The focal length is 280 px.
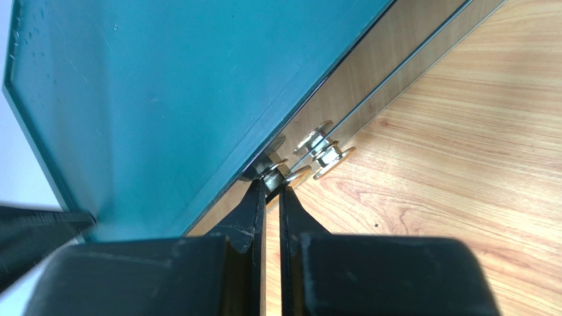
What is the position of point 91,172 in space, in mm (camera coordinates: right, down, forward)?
(-130, 11, 196)

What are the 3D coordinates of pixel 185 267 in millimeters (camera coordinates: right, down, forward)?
(-10, 13, 32)

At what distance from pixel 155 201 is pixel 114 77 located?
7.6cm

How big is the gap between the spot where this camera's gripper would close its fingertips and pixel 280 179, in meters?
0.014

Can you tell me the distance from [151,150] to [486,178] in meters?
0.227

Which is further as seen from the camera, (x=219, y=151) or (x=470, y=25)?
(x=470, y=25)

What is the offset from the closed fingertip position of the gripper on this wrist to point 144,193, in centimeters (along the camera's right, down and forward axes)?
(-7.6, 0.4, 1.3)

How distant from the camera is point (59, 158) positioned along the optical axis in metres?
0.222

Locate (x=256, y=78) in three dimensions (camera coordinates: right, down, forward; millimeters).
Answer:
(-8, -30, 108)

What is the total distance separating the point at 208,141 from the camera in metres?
0.127

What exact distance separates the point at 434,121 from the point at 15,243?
0.294 m

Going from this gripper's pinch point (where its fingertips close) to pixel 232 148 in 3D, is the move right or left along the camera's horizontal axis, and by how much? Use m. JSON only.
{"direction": "left", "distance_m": 0.019}

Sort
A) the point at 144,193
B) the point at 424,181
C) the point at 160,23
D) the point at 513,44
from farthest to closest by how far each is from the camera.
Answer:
the point at 424,181 → the point at 513,44 → the point at 144,193 → the point at 160,23

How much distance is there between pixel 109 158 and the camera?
17.9cm

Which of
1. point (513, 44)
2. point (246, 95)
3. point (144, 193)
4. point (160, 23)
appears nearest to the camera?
point (246, 95)

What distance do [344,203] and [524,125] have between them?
146mm

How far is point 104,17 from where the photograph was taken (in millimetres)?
158

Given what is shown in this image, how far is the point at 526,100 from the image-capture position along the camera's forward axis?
185mm

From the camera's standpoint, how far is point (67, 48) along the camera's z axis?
0.618 ft

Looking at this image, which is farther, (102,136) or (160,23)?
(102,136)

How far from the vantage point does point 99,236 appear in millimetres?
205

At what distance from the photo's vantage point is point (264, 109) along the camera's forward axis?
108mm

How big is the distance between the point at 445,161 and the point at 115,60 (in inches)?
9.30

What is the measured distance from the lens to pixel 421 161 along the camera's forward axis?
0.741ft

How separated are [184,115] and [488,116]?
0.203 metres

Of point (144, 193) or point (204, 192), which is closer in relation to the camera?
point (204, 192)

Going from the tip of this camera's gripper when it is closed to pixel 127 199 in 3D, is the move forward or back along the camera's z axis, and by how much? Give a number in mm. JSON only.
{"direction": "forward", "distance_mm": 25}
